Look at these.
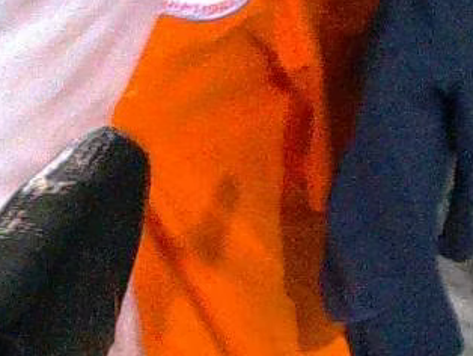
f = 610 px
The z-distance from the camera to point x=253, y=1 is 32.0 cm.
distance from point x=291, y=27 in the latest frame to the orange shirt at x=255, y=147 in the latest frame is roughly 6.8 cm
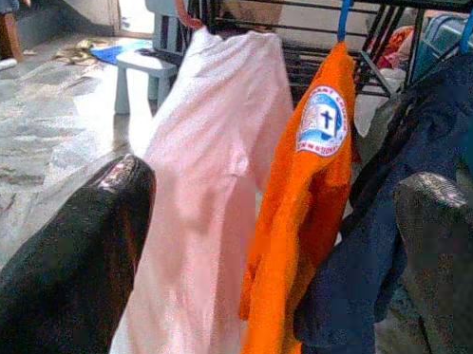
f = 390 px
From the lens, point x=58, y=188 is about 137.7 cm away.
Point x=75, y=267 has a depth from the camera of 6.4 cm.
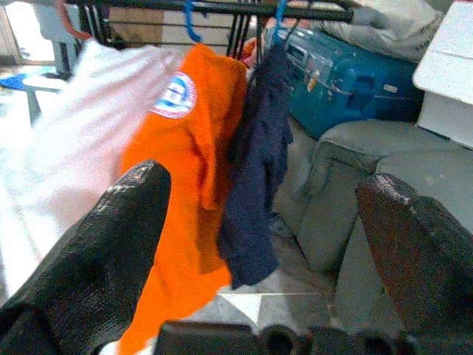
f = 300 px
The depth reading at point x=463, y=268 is 6.2 cm.
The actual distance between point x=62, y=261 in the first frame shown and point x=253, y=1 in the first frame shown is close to 26.9 cm.
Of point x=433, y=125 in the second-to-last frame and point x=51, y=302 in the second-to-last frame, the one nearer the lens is point x=51, y=302 in the second-to-last frame.
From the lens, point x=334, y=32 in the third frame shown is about 99.6 cm away.
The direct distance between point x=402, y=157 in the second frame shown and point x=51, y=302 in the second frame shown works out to 37.5 cm.
